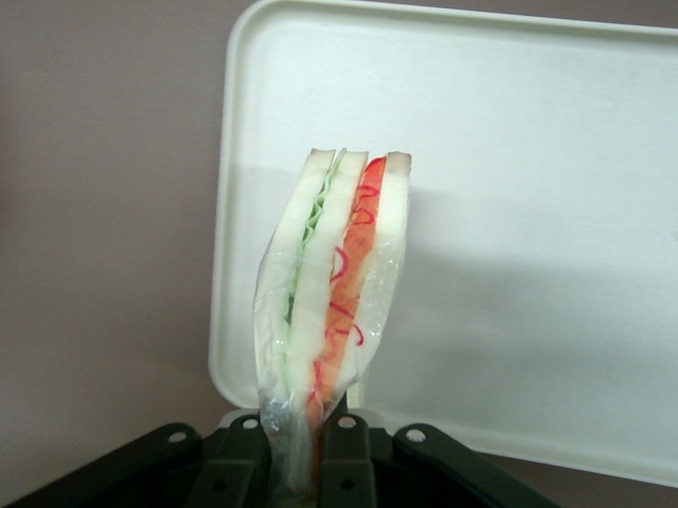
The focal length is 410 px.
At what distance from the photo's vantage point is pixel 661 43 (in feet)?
0.740

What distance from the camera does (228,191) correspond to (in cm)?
26.9

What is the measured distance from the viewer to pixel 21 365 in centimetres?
32.3

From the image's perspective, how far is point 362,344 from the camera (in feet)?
0.431

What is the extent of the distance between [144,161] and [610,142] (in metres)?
0.293

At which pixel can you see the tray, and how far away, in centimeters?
[551, 189], 24.7 centimeters

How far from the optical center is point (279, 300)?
5.36 inches

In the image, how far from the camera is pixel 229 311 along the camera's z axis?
0.946 ft

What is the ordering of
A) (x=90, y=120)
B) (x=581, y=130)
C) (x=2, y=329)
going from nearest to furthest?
(x=581, y=130)
(x=90, y=120)
(x=2, y=329)

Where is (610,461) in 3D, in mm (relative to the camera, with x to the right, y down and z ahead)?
(183, 138, 278)

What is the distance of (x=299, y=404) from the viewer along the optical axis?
0.119 m

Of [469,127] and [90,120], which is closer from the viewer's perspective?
[469,127]

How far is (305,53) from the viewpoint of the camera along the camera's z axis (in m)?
0.249

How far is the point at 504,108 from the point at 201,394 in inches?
11.24

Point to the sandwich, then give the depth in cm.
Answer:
(331,318), 13.4 cm

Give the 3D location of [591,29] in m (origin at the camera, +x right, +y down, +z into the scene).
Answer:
(0.138, -0.128, 0.226)

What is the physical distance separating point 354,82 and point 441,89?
5.2cm

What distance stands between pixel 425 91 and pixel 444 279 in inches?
4.58

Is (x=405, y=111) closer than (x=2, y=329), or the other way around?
(x=405, y=111)
